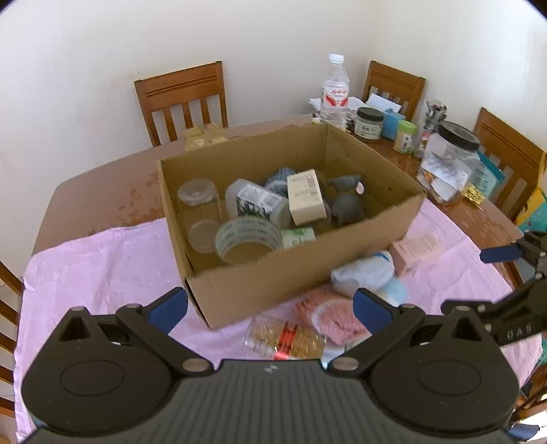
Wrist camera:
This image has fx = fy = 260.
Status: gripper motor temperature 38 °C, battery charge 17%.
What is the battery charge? The battery charge is 17%.
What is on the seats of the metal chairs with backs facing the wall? The chairs are wooden, not metal; their seats aren't clearly visible.
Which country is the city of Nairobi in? Kenya
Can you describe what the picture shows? A brown box of assorted items sits on a table with more objects around it, with chairs behind and black gripper parts in the foreground.
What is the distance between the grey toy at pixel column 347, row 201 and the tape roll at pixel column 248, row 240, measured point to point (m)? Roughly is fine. roughly 0.15 m
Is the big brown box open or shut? The big brown box is open at the top.
